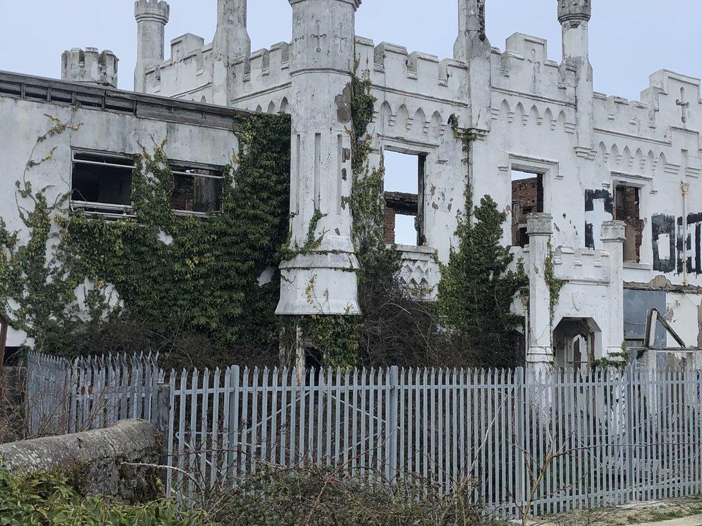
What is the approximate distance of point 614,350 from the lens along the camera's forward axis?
20610 millimetres

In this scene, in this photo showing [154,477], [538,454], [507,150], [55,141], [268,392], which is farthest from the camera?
[507,150]

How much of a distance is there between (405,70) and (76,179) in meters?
7.18

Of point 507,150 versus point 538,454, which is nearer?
point 538,454

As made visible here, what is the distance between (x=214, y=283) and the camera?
18130 mm

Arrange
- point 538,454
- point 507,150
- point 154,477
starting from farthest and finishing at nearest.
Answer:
point 507,150 > point 538,454 > point 154,477

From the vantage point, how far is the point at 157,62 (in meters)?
25.2

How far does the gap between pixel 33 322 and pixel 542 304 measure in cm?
948

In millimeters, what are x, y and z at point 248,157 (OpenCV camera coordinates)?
(-1908, -1973, 18768)

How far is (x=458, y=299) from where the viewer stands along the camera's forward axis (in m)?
20.5

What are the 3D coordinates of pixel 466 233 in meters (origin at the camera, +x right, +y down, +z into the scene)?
(2.43, -0.63, 20.77)

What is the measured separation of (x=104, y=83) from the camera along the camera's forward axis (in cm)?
2463

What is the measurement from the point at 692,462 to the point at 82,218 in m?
10.6

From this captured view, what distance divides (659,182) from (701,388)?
32.1ft

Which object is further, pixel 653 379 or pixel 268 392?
pixel 653 379

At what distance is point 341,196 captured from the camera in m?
18.0

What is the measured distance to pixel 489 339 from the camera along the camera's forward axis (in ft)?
66.9

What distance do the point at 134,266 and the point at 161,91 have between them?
8.47 m

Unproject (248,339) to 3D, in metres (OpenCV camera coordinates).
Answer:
(-1.86, 1.41, 18.36)

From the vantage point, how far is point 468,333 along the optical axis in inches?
804

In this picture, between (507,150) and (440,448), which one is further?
(507,150)

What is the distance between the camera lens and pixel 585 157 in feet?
74.8

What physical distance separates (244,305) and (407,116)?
5.19m
